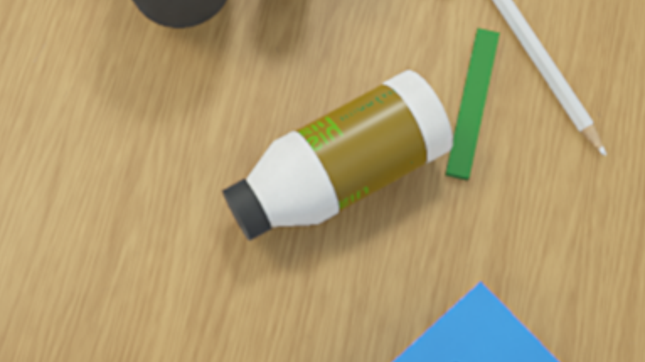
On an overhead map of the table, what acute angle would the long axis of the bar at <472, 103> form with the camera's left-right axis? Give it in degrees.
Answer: 76
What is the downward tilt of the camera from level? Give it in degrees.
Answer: 70
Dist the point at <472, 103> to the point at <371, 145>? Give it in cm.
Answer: 8.5
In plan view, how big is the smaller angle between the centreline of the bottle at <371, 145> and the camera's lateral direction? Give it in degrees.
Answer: 31
